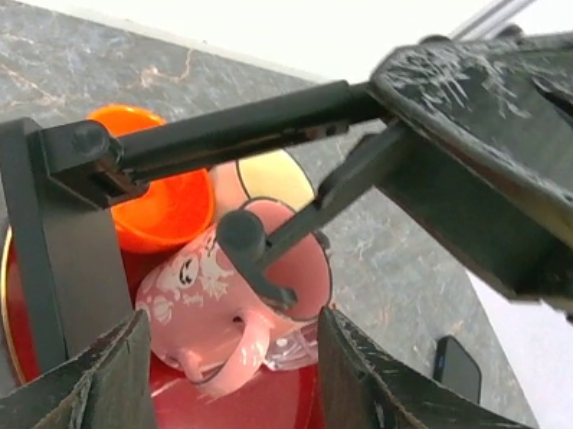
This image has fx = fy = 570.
Measured left/right from the fingertips, the pink mug sits 15 mm left.
To center on the orange bowl at (163,219), the arm must translate left.
